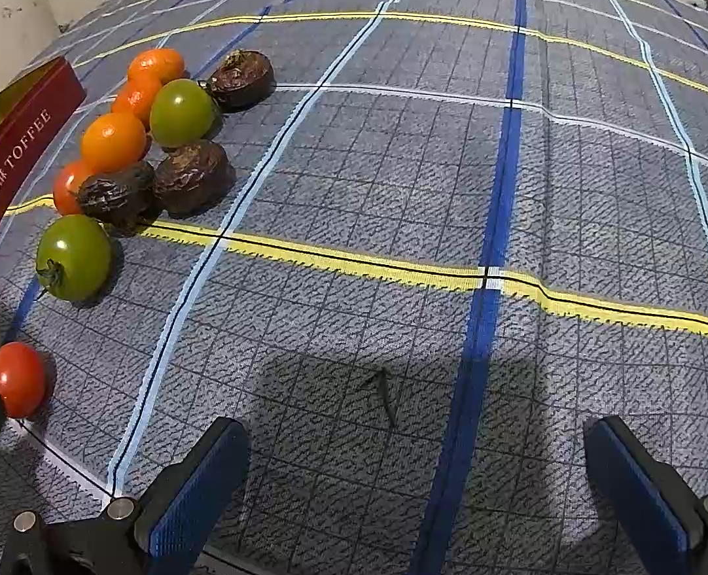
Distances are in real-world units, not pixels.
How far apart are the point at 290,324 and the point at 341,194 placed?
57mm

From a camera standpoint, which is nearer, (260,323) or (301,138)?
(260,323)

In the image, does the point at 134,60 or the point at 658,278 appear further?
the point at 134,60

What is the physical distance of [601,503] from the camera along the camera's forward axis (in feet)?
0.279

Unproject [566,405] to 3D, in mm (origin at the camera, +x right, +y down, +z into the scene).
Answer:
(61, 35, 102)

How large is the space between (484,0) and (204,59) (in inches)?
8.99

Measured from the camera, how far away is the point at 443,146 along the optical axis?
0.539 ft

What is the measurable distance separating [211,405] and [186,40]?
0.325 m

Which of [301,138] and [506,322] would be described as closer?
[506,322]

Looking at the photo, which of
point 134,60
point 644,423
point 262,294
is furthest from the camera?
point 134,60

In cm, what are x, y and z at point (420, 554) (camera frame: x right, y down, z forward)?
(1.5, 7.1, 8.9)

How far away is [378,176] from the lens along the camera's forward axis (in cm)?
16.0

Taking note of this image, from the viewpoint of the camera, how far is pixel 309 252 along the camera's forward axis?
14.6 centimetres

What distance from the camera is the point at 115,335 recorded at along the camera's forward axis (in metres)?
0.141

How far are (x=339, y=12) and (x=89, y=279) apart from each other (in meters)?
0.264

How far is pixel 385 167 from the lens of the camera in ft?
0.533

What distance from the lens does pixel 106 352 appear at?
0.138m

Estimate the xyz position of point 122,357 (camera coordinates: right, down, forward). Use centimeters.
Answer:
(-9.0, 2.5, 13.6)

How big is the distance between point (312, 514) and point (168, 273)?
0.106 meters

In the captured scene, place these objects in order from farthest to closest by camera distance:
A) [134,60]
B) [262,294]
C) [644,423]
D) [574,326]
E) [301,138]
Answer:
1. [134,60]
2. [301,138]
3. [262,294]
4. [574,326]
5. [644,423]

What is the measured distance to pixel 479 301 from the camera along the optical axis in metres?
0.124

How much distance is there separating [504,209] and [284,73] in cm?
16.3

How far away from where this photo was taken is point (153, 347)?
0.444ft
